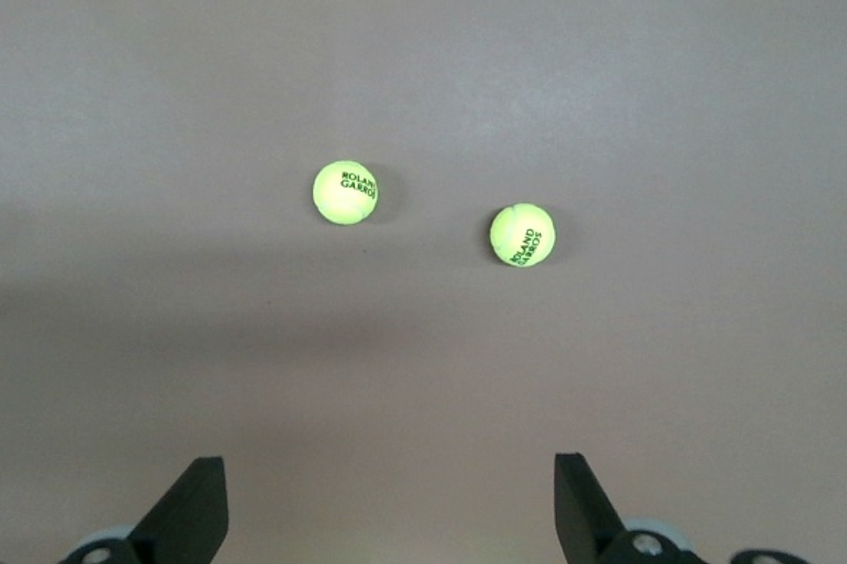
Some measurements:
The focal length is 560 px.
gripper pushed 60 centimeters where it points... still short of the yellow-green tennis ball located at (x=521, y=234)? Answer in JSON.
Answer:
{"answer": false}
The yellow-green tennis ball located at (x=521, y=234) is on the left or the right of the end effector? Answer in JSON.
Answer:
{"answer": "right"}
